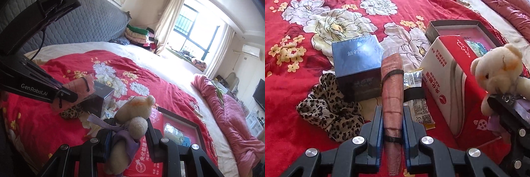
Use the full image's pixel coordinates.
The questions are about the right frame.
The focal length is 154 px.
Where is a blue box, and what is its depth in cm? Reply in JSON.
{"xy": [358, 66], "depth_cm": 20.1}
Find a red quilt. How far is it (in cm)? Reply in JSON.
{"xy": [270, 45], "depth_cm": 25.0}
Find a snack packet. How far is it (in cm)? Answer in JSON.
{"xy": [420, 111], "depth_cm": 22.3}
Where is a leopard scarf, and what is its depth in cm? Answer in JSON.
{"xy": [330, 110], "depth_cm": 19.7}
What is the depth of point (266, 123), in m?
0.17
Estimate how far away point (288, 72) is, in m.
0.23
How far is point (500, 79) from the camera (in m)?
0.12
